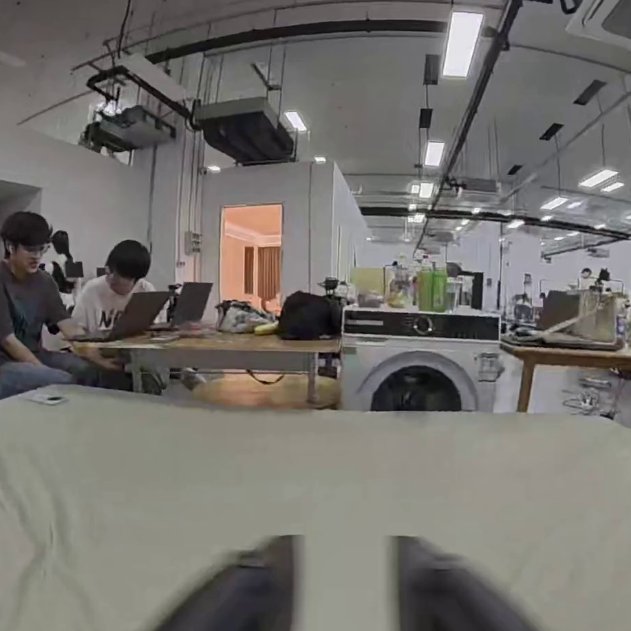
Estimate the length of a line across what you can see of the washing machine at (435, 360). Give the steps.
Actual span ≈ 59.7 cm
Edge pixels: (342, 358), (502, 362)
Span in the image = sqrt((502 - 342)^2 + (362 - 358)^2) = 160 px
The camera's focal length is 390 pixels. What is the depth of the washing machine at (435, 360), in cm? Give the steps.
Depth = focal length * actual span / span in the image = 390 * 59.7 / 160 = 145.5 cm
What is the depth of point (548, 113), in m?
6.406
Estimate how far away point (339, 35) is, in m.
4.699
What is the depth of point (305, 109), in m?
7.104
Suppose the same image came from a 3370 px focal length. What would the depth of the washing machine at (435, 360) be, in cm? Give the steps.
Depth = focal length * actual span / span in the image = 3370 * 59.7 / 160 = 1257.4 cm
